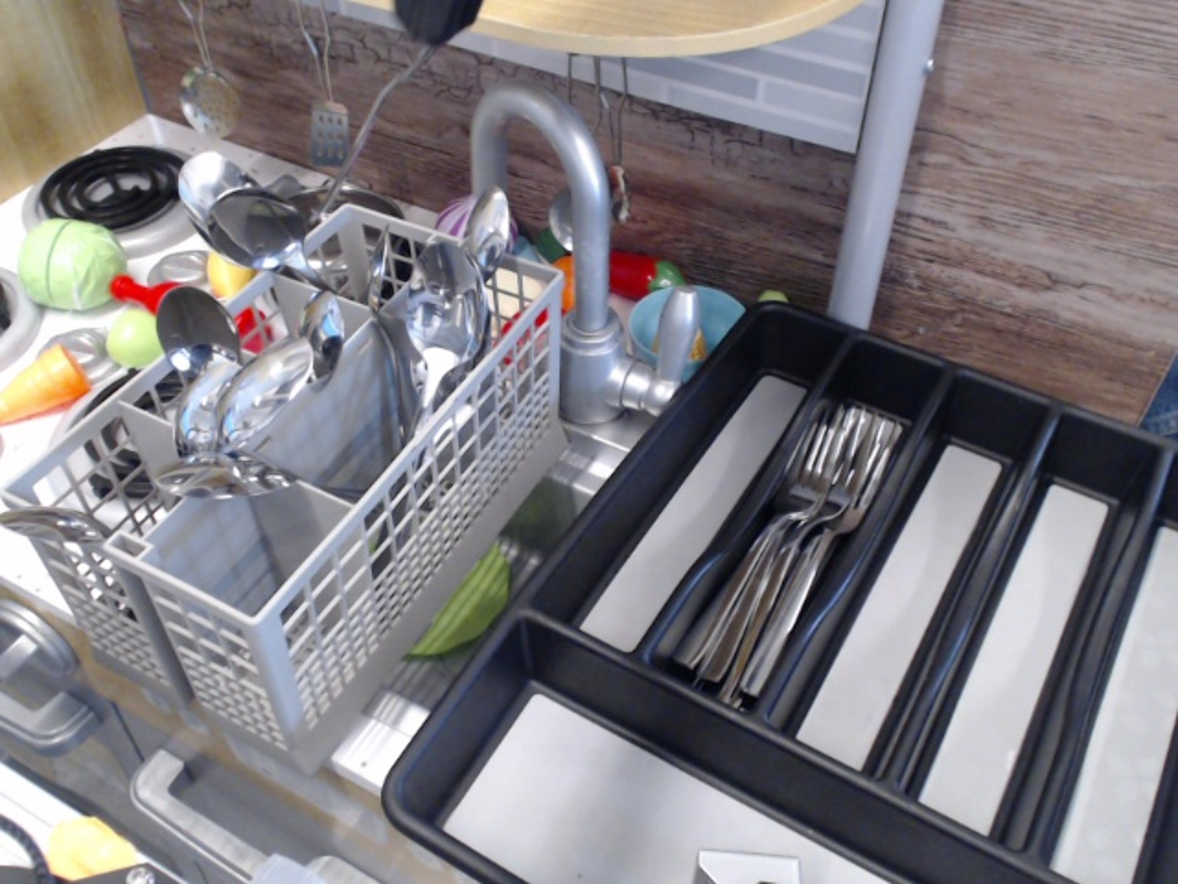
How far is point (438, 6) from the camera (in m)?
0.416
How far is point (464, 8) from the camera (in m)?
0.414
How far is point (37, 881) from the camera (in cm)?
25.2
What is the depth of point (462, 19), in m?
0.418
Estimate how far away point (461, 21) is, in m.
0.418
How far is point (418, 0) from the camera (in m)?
0.427
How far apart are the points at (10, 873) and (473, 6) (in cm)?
33.4
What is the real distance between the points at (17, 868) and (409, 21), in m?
0.316
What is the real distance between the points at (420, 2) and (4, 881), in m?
0.327
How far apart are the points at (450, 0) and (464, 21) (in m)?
0.022
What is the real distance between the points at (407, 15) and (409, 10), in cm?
0.2
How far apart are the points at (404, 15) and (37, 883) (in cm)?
31.8
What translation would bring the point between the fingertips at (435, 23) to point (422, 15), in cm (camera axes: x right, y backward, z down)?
-0.5, 0.0, -0.3
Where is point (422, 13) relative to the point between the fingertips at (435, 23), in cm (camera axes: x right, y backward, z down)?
-0.5, 0.1, -0.3
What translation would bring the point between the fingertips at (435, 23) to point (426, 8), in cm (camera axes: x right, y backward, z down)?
-0.4, 0.0, -0.6
